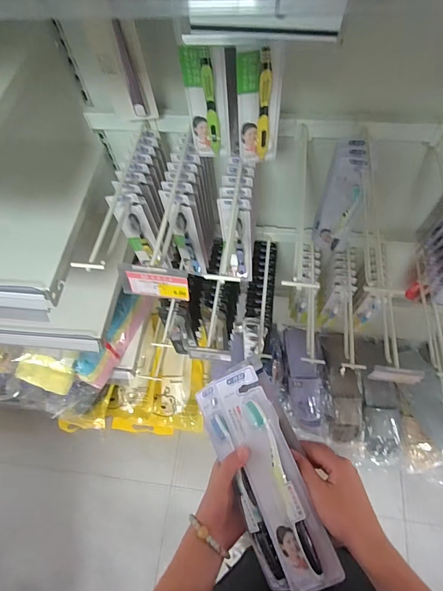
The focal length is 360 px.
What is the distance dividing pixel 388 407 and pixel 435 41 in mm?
1057

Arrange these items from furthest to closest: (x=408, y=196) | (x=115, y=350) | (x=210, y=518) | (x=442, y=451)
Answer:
(x=442, y=451) > (x=115, y=350) > (x=408, y=196) > (x=210, y=518)

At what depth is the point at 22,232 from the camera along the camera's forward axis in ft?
1.986

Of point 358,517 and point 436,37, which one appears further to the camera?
point 436,37

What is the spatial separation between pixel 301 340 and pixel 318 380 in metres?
0.145

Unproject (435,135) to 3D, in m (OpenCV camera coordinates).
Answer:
(0.307, -0.229, 0.510)

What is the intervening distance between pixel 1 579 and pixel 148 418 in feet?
3.031

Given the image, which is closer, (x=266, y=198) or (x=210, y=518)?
(x=210, y=518)

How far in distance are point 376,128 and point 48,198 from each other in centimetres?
53.4

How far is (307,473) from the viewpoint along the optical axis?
1.319ft

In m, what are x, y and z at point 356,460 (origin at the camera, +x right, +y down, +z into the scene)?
(0.441, 0.539, 1.164)

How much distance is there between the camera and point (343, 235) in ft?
2.081

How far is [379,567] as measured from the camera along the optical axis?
350mm

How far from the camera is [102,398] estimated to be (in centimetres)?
114.6

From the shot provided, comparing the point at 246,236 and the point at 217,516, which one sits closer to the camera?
the point at 217,516

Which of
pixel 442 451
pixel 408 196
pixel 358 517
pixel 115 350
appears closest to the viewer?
pixel 358 517

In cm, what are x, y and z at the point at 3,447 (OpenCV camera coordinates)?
(-89.2, 62.2, 145.9)

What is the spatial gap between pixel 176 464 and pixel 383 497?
2.419 ft

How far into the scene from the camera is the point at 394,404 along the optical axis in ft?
3.997

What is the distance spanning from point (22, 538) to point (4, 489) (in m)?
0.203

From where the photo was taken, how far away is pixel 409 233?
0.745m

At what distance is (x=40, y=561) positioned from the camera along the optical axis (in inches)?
54.97

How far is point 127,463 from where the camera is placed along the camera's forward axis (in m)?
1.265
